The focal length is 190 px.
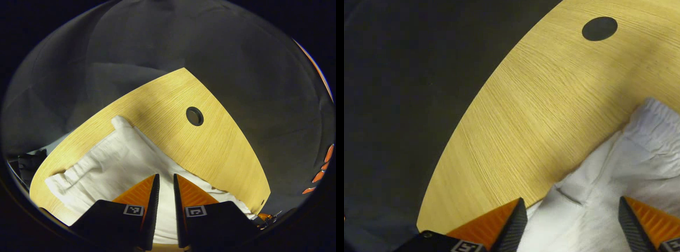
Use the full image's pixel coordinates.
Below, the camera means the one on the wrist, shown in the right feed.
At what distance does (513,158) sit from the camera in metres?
0.269

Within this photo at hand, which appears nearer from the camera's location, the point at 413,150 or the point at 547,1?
the point at 547,1

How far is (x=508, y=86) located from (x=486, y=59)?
8.5 cm

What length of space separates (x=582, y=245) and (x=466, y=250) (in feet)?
0.464

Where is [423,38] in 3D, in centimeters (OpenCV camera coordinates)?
(-16.1, -15.6, 25.3)

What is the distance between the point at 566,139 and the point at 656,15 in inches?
9.64

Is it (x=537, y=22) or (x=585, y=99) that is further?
(x=537, y=22)

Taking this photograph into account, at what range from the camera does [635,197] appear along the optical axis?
0.122 m

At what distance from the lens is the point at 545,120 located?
245mm

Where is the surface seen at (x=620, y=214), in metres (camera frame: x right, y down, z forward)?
(0.084, 0.086, 0.119)

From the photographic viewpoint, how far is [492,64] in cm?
36.3

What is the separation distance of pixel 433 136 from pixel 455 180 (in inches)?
4.79

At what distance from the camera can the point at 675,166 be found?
0.335 ft

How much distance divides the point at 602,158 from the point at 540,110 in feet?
0.411

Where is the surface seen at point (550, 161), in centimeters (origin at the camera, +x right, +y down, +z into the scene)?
(4.6, 5.0, 22.3)

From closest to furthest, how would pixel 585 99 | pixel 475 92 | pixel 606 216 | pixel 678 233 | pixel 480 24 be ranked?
pixel 678 233, pixel 606 216, pixel 585 99, pixel 480 24, pixel 475 92

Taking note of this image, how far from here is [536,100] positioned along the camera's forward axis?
268 millimetres

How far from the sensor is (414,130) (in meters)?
0.368

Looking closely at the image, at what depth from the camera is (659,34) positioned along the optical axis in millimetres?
153

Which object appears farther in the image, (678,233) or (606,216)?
(606,216)

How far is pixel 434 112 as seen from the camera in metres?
0.369

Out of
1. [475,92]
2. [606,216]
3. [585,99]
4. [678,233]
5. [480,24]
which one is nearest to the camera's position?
[678,233]

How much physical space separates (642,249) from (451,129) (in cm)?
42.5
